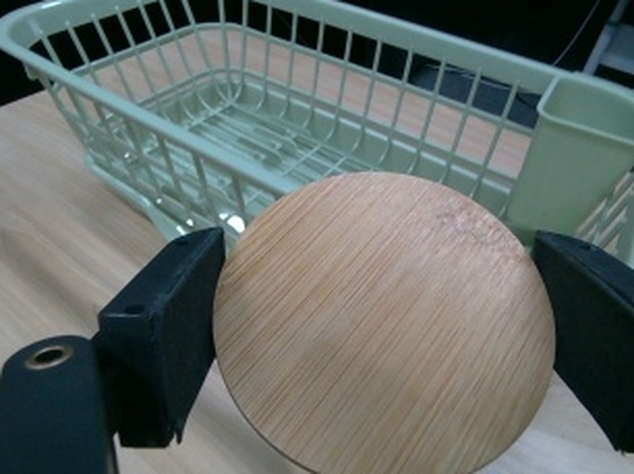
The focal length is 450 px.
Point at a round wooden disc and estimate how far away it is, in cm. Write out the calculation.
Pixel: (384, 323)
Edges: (214, 321), (552, 321)
Span in the image = 552 − 214 = 338 px
True span ≈ 6.5 cm
Distance from the camera = focal length × true span ÷ span in the image = 450 × 6.5 ÷ 338 = 8.7 cm
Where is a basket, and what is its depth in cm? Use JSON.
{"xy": [239, 87], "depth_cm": 48.4}
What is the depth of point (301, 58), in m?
0.631
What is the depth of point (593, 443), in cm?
28.6
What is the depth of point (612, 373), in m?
0.072
